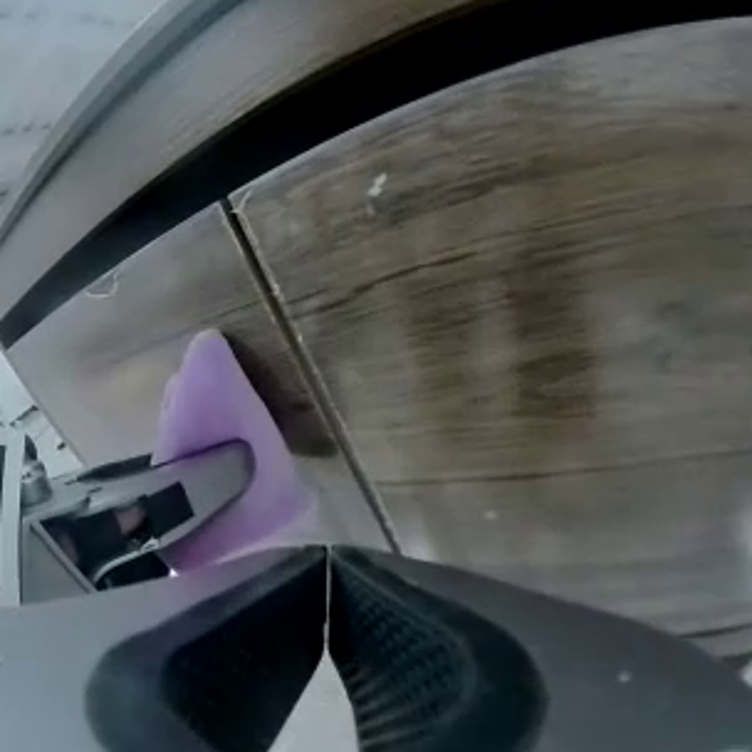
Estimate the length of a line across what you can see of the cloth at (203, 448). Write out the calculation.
Actual size ≈ 7.4 cm
Endpoints: (156, 464), (276, 424)
Size in the image = √((276 − 156)² + (464 − 424)²) = 126 px
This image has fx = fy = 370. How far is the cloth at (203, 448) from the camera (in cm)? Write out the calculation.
Depth = focal length × actual size ÷ size in the image = 370 × 7.4 ÷ 126 = 21.7 cm
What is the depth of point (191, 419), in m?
0.21
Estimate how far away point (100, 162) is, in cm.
19.0
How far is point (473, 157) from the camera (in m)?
0.13
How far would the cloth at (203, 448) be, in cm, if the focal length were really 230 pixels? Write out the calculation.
Depth = focal length × actual size ÷ size in the image = 230 × 7.4 ÷ 126 = 13.5 cm
